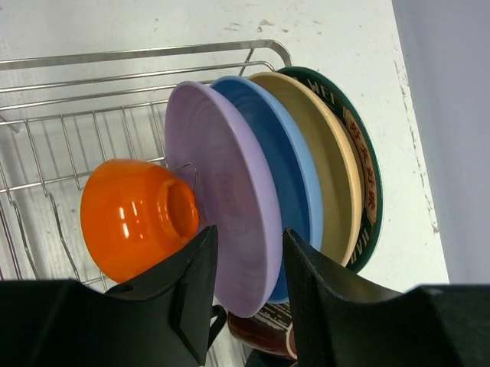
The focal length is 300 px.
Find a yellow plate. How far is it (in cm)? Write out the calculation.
Location: (325, 138)
Edge pixels: (285, 75), (355, 243)
Span in the image = sqrt((355 - 285)^2 + (243 - 75)^2) = 182 px
Real span ≈ 13.1 cm
Distance = focal length * real span / span in the image = 300 * 13.1 / 182 = 21.6 cm
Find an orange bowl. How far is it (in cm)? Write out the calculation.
Location: (140, 215)
Edge pixels: (85, 239), (183, 182)
Span in the image = sqrt((183 - 85)^2 + (239 - 182)^2) = 113 px
Real span ≈ 9.0 cm
Distance = focal length * real span / span in the image = 300 * 9.0 / 113 = 23.9 cm
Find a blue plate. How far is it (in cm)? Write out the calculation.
Location: (281, 141)
Edge pixels: (239, 77), (322, 237)
Span in the image = sqrt((322 - 239)^2 + (237 - 77)^2) = 180 px
Real span ≈ 12.7 cm
Distance = focal length * real span / span in the image = 300 * 12.7 / 180 = 21.2 cm
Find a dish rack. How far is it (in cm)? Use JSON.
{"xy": [77, 111], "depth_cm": 32.3}
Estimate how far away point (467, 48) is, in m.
0.426
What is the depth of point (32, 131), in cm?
30.8
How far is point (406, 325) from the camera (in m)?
0.036
